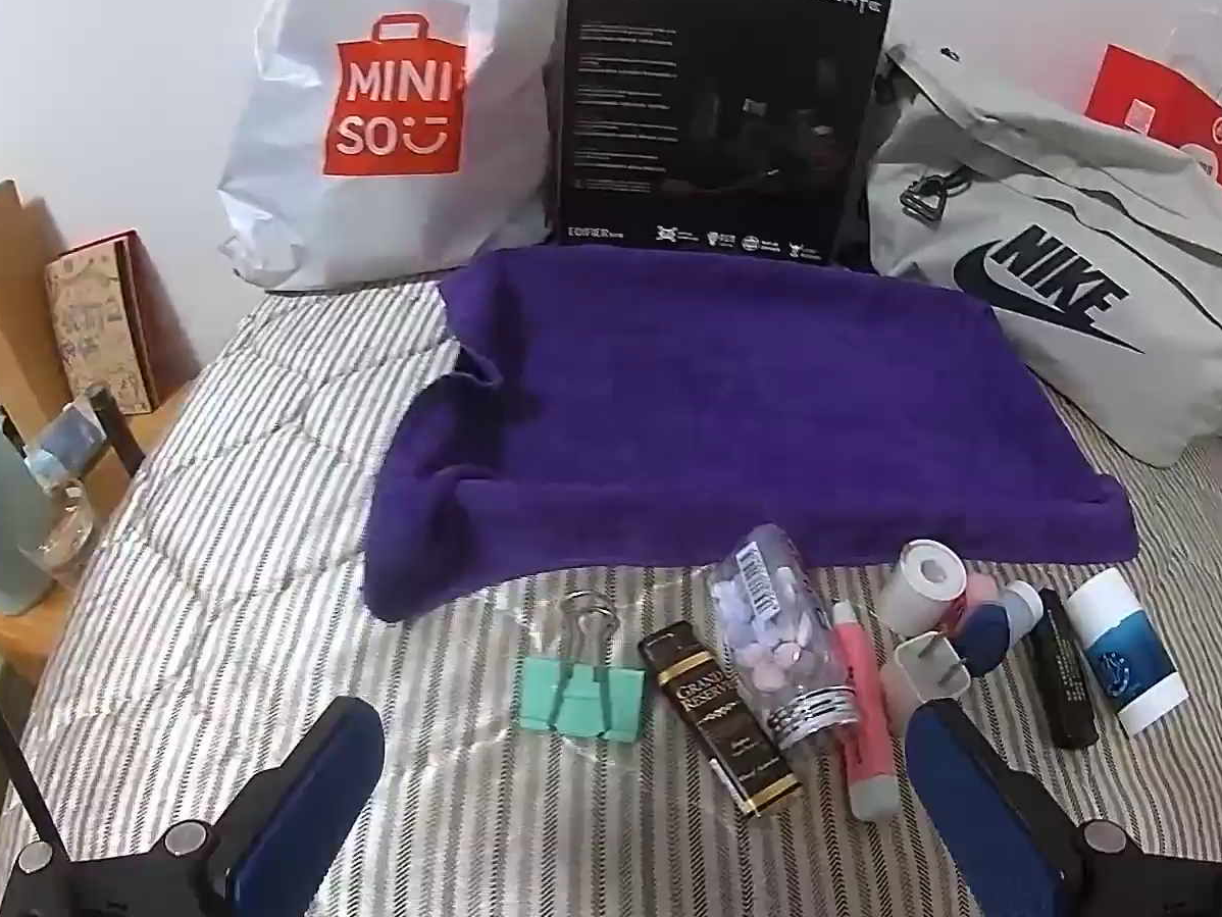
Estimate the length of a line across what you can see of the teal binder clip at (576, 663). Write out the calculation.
Actual span ~ 3.9 cm
Endpoints: (526, 659), (639, 670)
Span in pixels = sqrt((639 - 526)**2 + (670 - 659)**2) = 114 px
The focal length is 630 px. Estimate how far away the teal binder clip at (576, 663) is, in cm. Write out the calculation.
Distance = focal length * actual span / span in pixels = 630 * 3.9 / 114 = 21.6 cm
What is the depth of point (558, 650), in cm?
23.2
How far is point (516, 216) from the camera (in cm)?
39.8
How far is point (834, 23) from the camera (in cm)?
29.7
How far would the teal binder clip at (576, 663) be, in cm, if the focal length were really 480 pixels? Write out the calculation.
Distance = focal length * actual span / span in pixels = 480 * 3.9 / 114 = 16.4 cm
